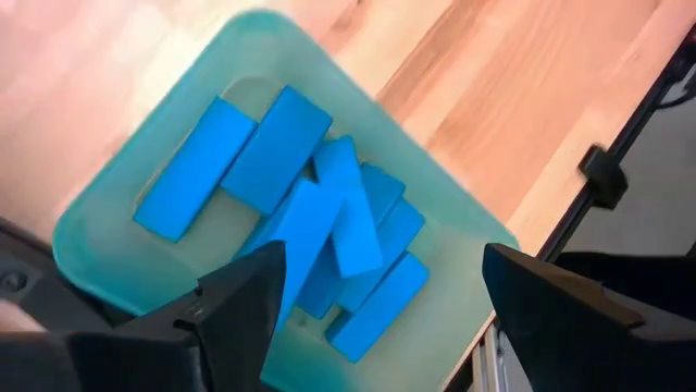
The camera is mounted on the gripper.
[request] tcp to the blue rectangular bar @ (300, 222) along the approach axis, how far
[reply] 5.7cm.
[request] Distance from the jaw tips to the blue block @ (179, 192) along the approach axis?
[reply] 6.9cm.
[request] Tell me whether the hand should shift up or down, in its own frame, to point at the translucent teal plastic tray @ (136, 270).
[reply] Down.
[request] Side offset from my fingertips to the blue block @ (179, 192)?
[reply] 9.6cm to the left.
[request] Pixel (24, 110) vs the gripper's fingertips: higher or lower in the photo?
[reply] Higher.
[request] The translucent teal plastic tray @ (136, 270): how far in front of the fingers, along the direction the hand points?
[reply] 4.4cm.
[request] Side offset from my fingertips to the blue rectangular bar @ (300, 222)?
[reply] 3.4cm to the left.
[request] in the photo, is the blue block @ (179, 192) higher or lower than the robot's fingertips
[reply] Higher.
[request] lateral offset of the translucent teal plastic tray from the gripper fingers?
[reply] 10.9cm to the left.
